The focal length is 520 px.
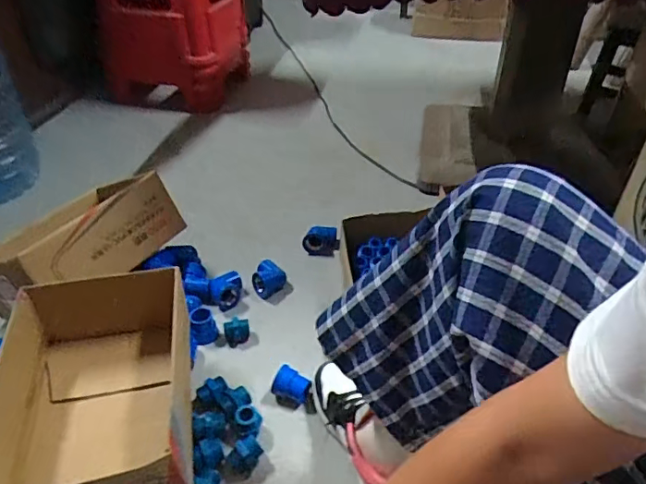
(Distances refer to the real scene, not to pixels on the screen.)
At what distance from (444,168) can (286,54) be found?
1.333m

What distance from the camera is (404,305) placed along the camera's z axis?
506mm

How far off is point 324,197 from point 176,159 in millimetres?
404

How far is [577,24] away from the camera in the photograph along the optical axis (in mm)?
1188

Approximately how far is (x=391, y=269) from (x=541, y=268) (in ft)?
0.519

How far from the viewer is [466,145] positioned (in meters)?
1.456

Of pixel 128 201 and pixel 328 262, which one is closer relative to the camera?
pixel 128 201

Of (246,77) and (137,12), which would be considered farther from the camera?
(246,77)

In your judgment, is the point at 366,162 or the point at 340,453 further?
the point at 366,162

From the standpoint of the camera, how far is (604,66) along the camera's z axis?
158.3cm

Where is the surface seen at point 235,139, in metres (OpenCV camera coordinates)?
(-0.234, -0.275, 1.387)

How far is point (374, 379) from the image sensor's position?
1.822ft

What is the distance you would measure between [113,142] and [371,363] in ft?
3.638

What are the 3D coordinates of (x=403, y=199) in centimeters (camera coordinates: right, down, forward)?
(20.3, -10.9, 131.4)

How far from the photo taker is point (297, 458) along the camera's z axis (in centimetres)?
73.2

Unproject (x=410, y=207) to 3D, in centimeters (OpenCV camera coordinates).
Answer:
(22.4, -8.8, 132.6)

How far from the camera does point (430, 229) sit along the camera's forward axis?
0.479 meters

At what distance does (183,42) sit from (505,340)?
1.468 m

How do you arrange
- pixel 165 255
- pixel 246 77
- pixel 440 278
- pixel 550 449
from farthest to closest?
pixel 246 77 > pixel 165 255 > pixel 440 278 > pixel 550 449

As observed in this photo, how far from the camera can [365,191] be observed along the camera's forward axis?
1333 mm

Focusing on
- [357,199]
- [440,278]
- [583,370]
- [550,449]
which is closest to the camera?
[583,370]

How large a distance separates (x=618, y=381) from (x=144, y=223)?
817mm

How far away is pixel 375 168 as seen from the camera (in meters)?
1.385
